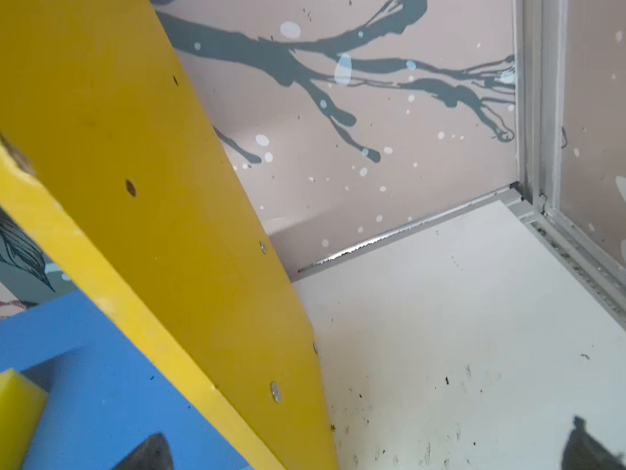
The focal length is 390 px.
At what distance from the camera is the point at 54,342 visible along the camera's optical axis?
322 millimetres

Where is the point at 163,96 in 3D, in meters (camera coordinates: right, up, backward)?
(-0.078, 0.070, -0.223)

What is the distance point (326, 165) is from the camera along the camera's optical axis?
1.558ft

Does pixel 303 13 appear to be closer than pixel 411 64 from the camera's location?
Yes

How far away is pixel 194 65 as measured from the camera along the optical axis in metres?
0.406

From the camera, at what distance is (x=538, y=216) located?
0.462m

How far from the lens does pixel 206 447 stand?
0.209 m

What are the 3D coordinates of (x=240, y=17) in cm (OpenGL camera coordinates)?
(-6.7, 19.5, -38.4)

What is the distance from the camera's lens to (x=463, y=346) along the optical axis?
1.154 ft

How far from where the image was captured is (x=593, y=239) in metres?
0.426

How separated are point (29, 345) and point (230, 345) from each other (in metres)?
0.225

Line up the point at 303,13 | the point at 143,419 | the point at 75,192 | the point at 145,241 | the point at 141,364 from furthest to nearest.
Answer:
1. the point at 303,13
2. the point at 141,364
3. the point at 143,419
4. the point at 145,241
5. the point at 75,192

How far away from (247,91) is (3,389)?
0.302 meters

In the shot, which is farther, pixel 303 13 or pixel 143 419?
pixel 303 13

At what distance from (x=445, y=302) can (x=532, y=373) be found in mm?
106

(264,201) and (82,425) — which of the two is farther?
(264,201)

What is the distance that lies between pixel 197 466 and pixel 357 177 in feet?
1.150

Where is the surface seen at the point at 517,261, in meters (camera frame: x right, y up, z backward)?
(0.221, -0.027, -0.395)

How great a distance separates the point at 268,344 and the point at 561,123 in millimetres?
402

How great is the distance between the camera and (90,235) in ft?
0.388

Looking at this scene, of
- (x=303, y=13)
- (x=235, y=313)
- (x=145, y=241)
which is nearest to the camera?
(x=145, y=241)

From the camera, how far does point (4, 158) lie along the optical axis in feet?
0.334

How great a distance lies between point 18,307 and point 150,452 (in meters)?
0.546
